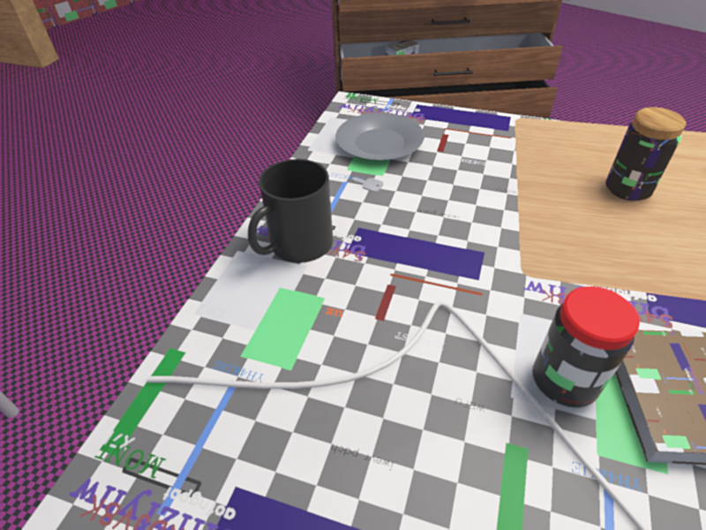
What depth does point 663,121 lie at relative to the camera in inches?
23.83

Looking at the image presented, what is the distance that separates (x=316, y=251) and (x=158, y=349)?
0.208 meters

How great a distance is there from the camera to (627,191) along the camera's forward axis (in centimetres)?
66.0

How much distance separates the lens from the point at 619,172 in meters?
0.657

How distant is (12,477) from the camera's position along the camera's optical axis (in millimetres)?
1109

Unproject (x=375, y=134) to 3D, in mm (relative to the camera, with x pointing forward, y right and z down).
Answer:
(801, 37, -212)

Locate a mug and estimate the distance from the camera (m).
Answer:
[297,217], 0.553 m

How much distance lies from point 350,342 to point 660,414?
0.953ft

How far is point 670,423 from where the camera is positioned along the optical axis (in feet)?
1.394

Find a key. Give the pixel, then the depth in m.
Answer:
(370,184), 0.709 m

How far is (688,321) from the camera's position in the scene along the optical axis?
529mm

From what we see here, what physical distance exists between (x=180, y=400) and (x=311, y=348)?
0.137 m

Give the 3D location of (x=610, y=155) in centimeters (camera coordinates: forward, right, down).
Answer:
(75.2, 39.4, -16.8)

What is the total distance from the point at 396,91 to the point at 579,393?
1.806 metres

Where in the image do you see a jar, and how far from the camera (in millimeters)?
(645, 153), 617 millimeters

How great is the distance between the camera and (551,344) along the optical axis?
43.2 cm

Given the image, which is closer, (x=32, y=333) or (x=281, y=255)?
(x=281, y=255)

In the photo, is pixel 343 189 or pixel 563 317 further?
pixel 343 189

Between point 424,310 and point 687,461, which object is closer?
point 687,461

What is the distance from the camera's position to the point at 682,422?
0.425 meters
